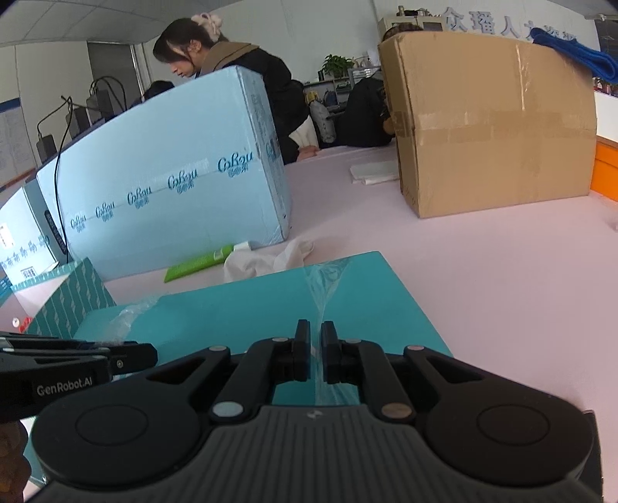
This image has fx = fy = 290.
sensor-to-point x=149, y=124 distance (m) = 0.330
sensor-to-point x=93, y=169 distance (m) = 0.356
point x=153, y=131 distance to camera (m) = 0.337
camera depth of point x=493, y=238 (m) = 0.333
